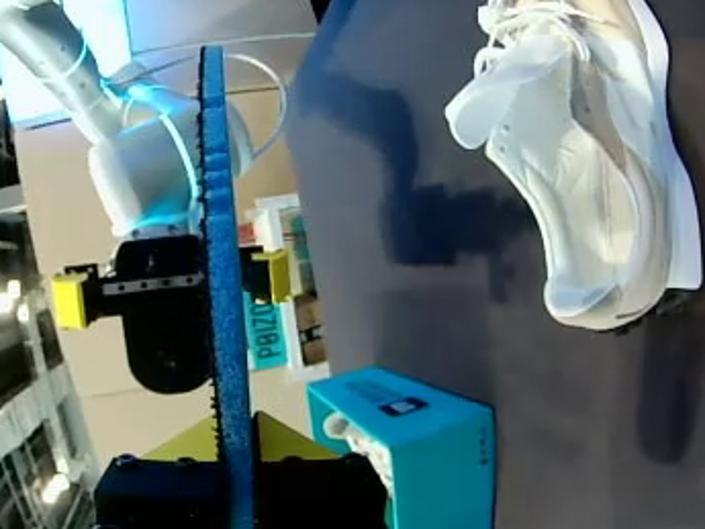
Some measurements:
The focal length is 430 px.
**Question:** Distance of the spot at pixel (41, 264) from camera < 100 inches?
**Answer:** yes

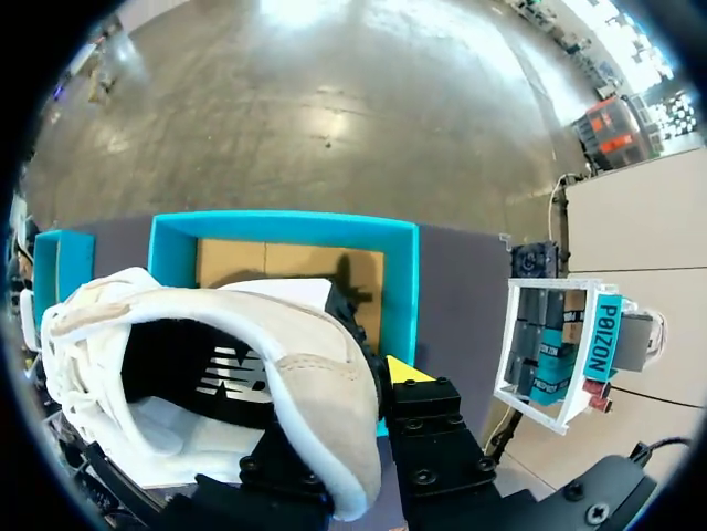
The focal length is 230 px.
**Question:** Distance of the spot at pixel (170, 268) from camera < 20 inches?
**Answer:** yes

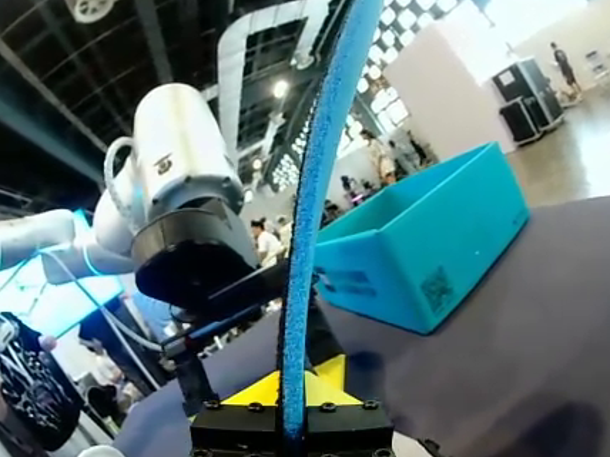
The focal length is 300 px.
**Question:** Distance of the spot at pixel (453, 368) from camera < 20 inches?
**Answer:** yes

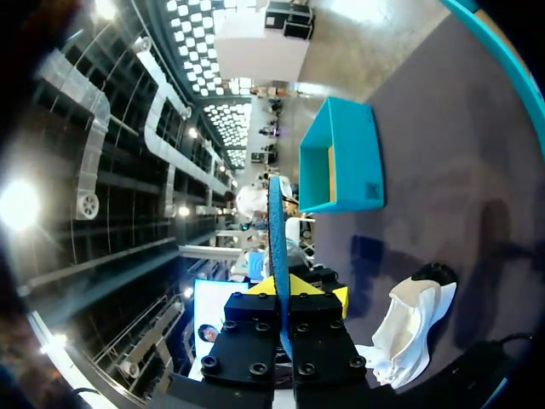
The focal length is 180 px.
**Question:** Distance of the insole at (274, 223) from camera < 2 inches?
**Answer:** no

